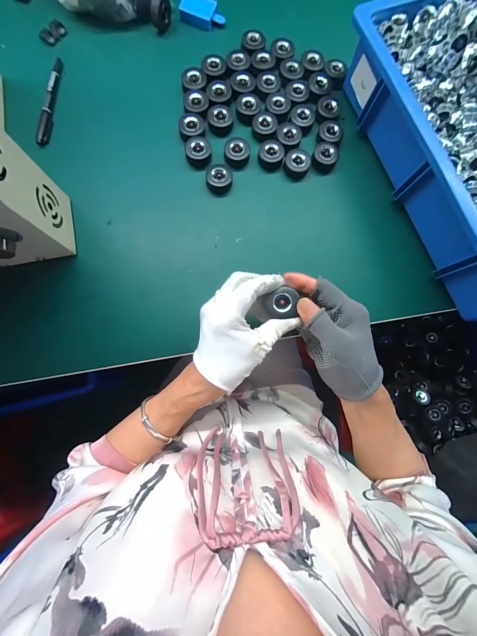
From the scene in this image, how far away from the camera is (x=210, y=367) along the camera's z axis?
269 mm

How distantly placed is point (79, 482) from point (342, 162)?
545 mm

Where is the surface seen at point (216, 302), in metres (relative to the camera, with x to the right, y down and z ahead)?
(-0.023, -0.016, 0.275)

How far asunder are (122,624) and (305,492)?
0.546ft

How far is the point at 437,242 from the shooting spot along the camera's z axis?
356 millimetres

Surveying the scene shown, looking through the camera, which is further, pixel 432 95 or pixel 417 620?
pixel 432 95

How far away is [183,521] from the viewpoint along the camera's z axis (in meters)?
0.219

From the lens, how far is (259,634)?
0.156 meters

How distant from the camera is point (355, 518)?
0.246 m

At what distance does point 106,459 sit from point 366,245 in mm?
449

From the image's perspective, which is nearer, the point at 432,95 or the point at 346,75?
the point at 432,95

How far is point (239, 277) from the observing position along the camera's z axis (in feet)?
0.961

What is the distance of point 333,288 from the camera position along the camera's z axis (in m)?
0.292

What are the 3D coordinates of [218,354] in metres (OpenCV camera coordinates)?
(-0.020, 0.036, 0.265)

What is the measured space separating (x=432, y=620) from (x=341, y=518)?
0.077m

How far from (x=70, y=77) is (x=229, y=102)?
24.1cm

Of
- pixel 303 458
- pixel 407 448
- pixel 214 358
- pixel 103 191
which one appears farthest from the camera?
pixel 103 191

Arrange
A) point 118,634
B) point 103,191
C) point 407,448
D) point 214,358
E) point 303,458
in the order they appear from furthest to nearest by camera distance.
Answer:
point 103,191 → point 407,448 → point 303,458 → point 214,358 → point 118,634

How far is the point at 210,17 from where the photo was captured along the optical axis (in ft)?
1.350

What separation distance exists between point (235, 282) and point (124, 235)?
19.5 centimetres

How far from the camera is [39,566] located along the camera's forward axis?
0.679 ft

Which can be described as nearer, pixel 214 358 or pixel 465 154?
pixel 214 358

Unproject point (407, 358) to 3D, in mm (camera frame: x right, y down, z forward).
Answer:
(385, 93, 604)
